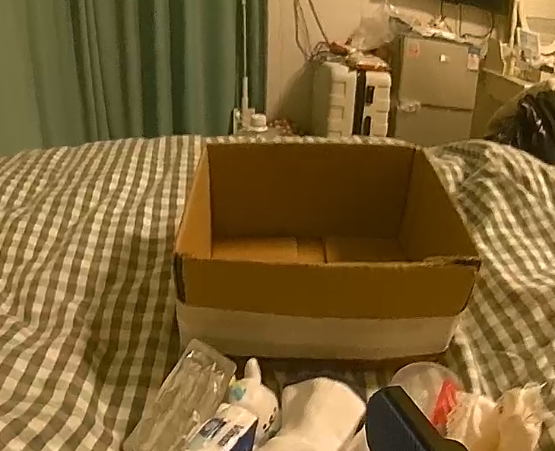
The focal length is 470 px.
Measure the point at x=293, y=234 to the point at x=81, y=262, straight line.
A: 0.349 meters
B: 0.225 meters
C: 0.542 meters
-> B
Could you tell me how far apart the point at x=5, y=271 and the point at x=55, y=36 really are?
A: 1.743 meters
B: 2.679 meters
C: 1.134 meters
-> A
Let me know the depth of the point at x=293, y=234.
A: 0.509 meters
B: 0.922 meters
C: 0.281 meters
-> A
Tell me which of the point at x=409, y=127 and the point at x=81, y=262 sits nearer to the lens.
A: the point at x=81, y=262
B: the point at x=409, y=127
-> A
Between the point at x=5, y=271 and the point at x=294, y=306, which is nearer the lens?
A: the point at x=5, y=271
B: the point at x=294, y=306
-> B
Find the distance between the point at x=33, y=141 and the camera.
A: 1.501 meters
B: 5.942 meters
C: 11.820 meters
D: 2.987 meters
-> A
